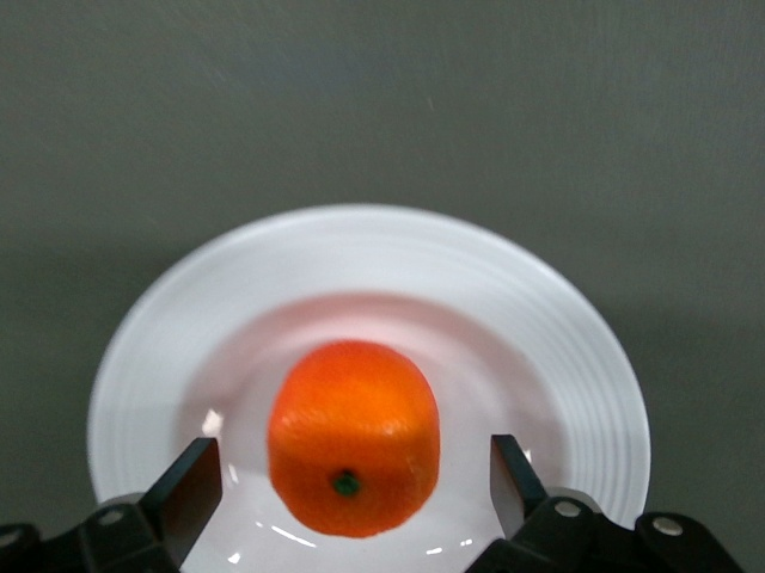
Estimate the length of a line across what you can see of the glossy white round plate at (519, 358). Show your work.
Real size ~ 20.4 cm
Opposite edges: (95, 389), (638, 389)
Size in pixels = 638 - 95 = 543 px
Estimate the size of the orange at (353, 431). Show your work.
Real size ~ 6.6 cm
Opposite edges: (353, 340), (353, 536)
Size in pixels = 536 - 340 = 196 px
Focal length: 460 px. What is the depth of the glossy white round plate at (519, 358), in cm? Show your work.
Distance from the camera = focal length * real size / size in pixels = 460 * 20.4 / 543 = 17.3 cm
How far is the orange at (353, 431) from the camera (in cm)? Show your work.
Distance from the camera = focal length * real size / size in pixels = 460 * 6.6 / 196 = 15.5 cm
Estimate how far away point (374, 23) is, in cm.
17.0
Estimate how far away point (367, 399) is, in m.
0.146
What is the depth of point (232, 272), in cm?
16.4
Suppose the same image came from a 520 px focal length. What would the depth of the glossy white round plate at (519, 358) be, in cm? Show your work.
Distance from the camera = focal length * real size / size in pixels = 520 * 20.4 / 543 = 19.5 cm
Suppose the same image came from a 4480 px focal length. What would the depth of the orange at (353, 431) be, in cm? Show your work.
Distance from the camera = focal length * real size / size in pixels = 4480 * 6.6 / 196 = 150.9 cm
